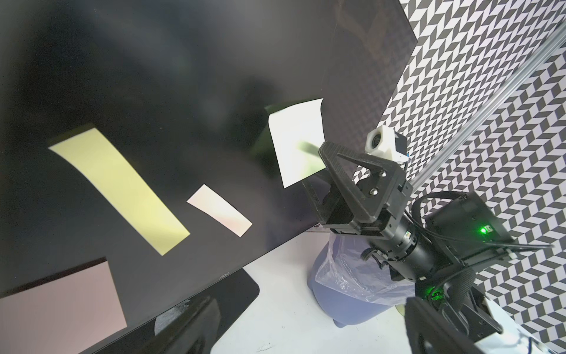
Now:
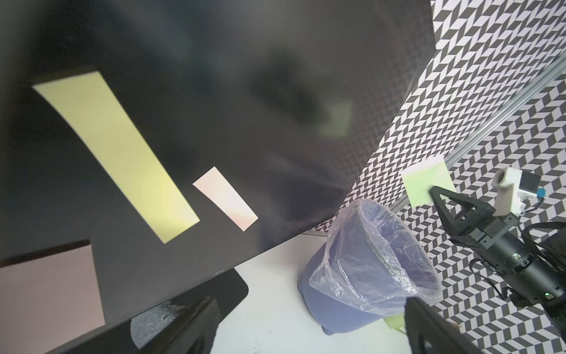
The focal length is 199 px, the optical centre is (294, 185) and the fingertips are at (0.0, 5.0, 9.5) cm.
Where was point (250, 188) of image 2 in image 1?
[245, 196]
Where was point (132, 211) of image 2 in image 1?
[134, 232]
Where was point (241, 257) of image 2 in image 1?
[245, 258]
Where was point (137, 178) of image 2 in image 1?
[134, 205]
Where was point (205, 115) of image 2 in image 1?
[189, 143]
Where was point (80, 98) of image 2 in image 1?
[84, 149]
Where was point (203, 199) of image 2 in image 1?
[198, 213]
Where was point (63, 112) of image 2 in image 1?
[73, 162]
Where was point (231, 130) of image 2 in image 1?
[216, 151]
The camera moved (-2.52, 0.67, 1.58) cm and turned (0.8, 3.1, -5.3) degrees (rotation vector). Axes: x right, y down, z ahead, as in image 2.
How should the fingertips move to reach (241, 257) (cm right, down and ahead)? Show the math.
Match in image 1: (245, 258)
Lens distortion: small, but non-square pixels can throw off triangulation
Depth by eye ~ 26.8 cm
Right of the camera ~ -7.2 cm
Down from the camera ~ 9.2 cm
From the fingertips = (right, down, depth) - fingertips = (-7.2, 9.2, 26.8) - (0.0, 5.0, 9.5) = (-7.2, 4.2, 17.3) cm
Between the fingers? no
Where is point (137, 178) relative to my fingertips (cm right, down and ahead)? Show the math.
Match in image 1: (134, 205)
Lens distortion: small
Corrected for the turn = (134, 205) rotated by (-0.8, -3.1, 5.3) degrees = (114, 193)
Shift in x = 114 - 137 = -23 px
Pixels from centre = 114 - 294 = -180 px
Depth = (focal length * move right - pixels from centre * move ahead) / shift = (199 * (-2.52) - (-180) * 1.58) / (-23) = (-501.48 - (-284.4)) / (-23) = -217.08 / (-23) = 9.4 cm
Right of the camera = (x - centre x) * depth / focal length = (137 - 294) * 9.4 / 199 = -7.4 cm
Down from the camera = (y - centre y) * depth / focal length = (178 - 185) * 9.4 / 199 = -0.3 cm
From the fingertips = (right, down, depth) - fingertips = (-7.4, -0.3, 9.4) - (0.0, 5.0, 9.5) = (-7.4, -5.3, -0.1) cm
Between the fingers? no
